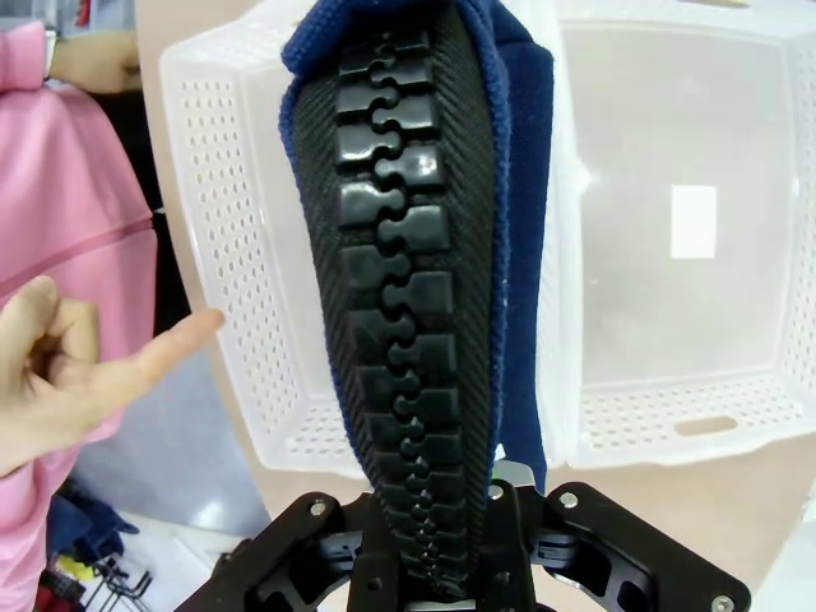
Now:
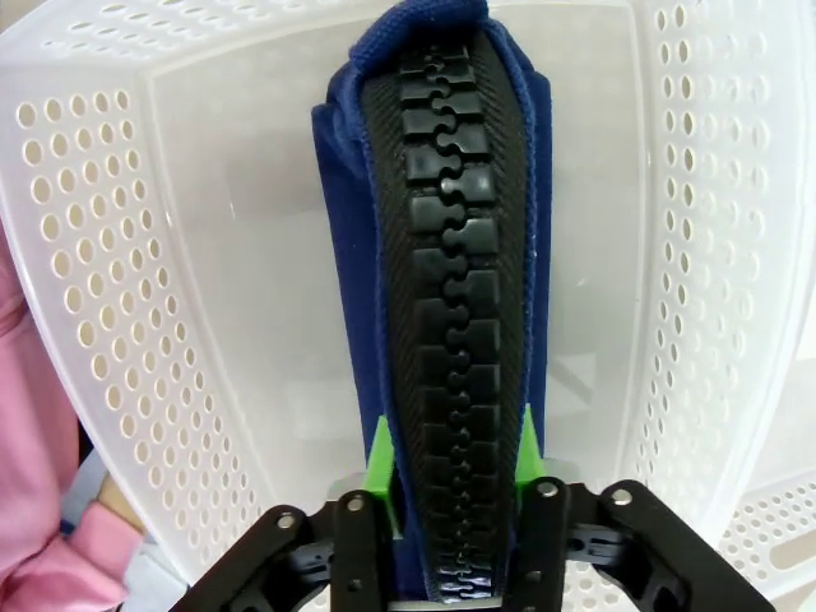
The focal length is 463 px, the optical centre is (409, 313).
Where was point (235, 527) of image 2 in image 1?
[270, 361]
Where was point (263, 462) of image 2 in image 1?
[294, 325]
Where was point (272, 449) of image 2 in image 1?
[300, 315]
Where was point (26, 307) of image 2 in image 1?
[132, 239]
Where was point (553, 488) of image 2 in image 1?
on the gripper
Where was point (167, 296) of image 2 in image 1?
[248, 205]
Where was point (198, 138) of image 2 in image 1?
[270, 121]
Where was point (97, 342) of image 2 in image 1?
[210, 216]
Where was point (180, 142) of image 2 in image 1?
[260, 122]
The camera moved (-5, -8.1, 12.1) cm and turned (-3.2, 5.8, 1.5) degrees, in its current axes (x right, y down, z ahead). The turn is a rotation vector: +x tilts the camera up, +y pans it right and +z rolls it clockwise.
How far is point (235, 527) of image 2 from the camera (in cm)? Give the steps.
Same point in image 1: (270, 361)
Lens distortion: too large to triangulate
Depth by eye ≈ 19.2 cm
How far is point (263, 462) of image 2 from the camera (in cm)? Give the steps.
Same point in image 1: (294, 325)
Lens distortion: too large to triangulate
Depth by eye ≈ 21.4 cm
